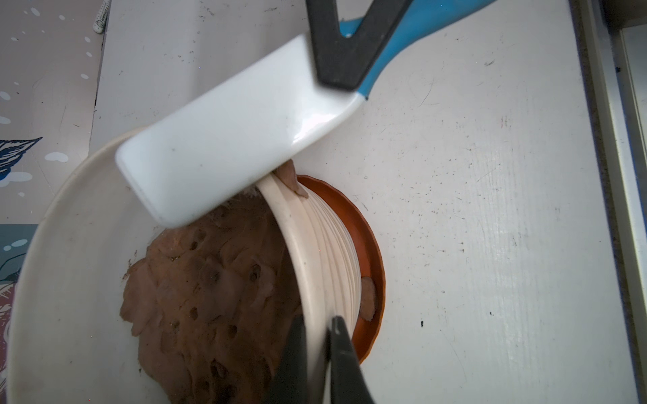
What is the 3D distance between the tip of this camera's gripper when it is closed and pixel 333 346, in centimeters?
2.0

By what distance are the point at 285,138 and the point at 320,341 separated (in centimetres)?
6.9

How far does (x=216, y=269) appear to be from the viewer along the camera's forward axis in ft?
0.574

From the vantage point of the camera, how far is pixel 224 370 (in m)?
0.159

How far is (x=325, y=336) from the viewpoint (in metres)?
0.082

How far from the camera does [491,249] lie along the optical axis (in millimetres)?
217

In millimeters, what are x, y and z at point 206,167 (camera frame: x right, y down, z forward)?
(-41, -10, 83)

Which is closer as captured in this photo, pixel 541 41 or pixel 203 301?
pixel 203 301

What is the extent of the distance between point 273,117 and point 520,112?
0.266m

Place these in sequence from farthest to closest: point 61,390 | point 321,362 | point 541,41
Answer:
point 541,41
point 61,390
point 321,362

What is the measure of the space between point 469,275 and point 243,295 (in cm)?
20.8

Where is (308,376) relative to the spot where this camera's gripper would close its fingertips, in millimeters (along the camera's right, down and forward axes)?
(-4, 4, -21)

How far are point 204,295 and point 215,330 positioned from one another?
2.6 cm

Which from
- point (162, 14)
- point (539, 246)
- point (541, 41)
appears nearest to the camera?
point (539, 246)

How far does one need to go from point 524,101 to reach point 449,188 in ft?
0.355

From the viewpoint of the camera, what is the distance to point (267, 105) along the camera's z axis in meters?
0.082

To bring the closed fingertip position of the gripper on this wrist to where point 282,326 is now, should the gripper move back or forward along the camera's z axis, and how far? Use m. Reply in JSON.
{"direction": "forward", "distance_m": 0.056}

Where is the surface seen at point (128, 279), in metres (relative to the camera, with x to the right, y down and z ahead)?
(-0.157, 0.063, 0.187)

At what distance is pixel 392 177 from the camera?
0.252 meters

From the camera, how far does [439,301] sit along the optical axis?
0.733 feet

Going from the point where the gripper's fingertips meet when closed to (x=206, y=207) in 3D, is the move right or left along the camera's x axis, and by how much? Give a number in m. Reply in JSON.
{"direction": "left", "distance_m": 0.043}

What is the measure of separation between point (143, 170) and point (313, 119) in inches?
2.48

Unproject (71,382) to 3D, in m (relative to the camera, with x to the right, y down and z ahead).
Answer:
(-0.165, 0.116, 0.151)

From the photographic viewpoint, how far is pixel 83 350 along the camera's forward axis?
15.9 cm

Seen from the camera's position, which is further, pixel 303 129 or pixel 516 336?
pixel 516 336

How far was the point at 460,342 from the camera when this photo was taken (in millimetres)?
214

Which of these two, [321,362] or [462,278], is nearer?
[321,362]
